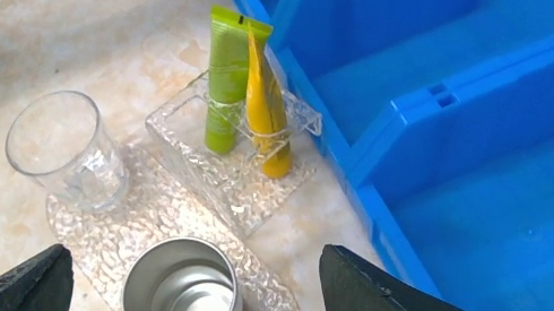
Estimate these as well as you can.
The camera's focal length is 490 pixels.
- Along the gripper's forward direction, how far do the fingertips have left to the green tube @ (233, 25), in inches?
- 8.7 inches
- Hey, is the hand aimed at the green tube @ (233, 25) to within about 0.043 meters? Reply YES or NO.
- NO
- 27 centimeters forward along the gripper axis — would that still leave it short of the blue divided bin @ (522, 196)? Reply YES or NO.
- NO
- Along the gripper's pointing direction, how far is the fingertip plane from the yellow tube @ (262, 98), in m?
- 0.186 meters
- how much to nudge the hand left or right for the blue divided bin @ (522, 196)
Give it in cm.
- right by 24.7 centimeters
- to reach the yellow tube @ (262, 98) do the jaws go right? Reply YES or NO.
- YES
